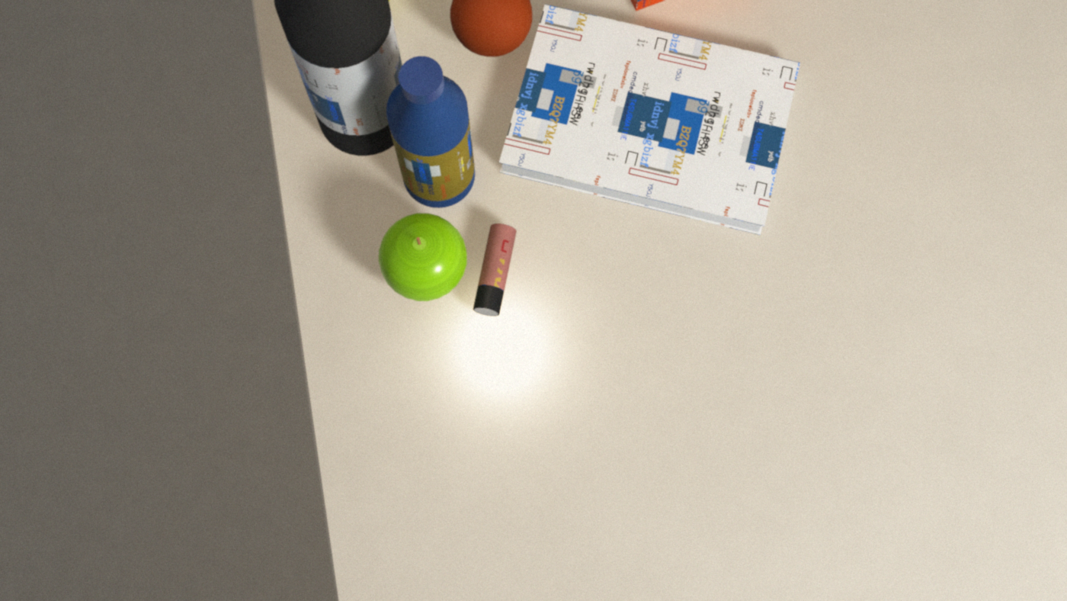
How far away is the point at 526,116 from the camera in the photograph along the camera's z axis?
1.018m

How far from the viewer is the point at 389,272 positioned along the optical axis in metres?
0.950

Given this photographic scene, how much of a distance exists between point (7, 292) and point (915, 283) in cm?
137.4

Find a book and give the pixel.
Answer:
[651,119]

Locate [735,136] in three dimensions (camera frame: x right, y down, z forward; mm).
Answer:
(160, -131, 1012)

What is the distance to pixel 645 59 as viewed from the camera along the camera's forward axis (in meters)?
1.033

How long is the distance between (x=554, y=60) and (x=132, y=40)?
1.166 m

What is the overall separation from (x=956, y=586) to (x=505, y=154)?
0.469m

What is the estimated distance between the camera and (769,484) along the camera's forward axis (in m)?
0.951

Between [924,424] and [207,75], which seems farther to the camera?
[207,75]

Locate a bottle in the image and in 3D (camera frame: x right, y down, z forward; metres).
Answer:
(431, 134), at (-0.072, -0.117, 0.896)

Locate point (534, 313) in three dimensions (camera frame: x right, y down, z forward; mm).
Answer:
(1, 10, 990)

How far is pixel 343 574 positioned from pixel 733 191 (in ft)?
1.368

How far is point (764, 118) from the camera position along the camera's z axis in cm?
101.7

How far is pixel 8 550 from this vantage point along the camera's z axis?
68.94 inches

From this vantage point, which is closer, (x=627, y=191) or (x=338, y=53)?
(x=338, y=53)

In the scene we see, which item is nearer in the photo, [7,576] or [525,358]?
[525,358]

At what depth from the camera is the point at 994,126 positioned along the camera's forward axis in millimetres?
1037

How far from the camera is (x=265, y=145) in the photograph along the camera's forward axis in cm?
193.1
